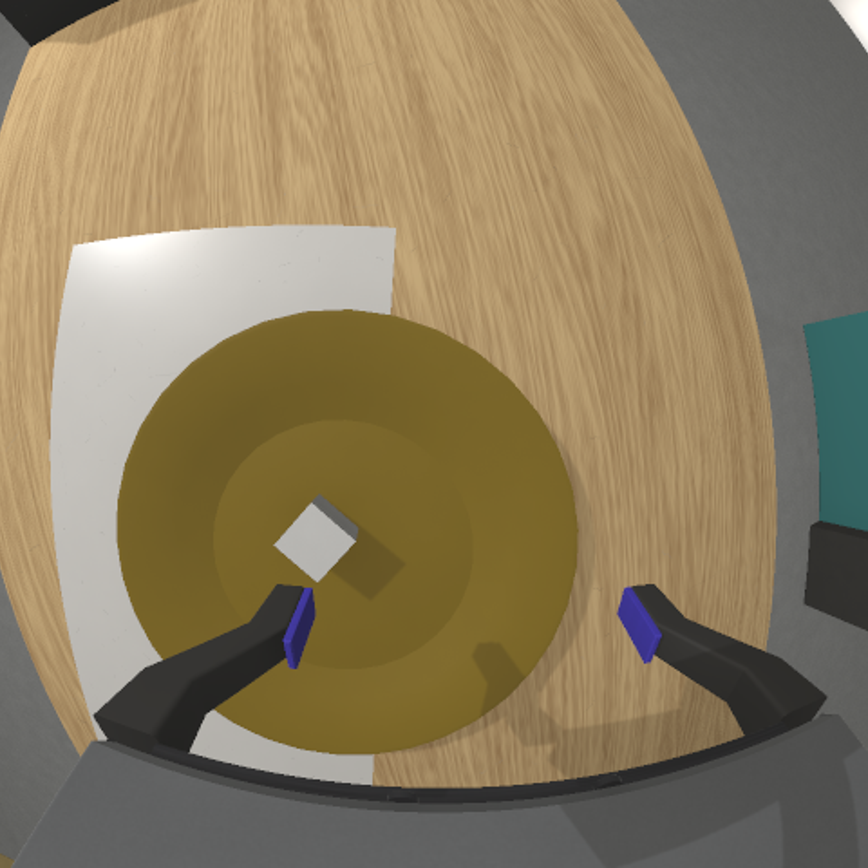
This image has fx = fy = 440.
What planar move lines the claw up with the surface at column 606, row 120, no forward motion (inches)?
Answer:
right: 4.2 and up: 8.8
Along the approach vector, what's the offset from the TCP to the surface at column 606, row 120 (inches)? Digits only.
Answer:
6.7
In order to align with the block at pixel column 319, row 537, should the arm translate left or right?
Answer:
left
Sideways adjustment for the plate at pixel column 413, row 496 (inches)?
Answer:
left: 0.8
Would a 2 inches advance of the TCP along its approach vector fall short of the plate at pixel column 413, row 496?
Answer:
yes
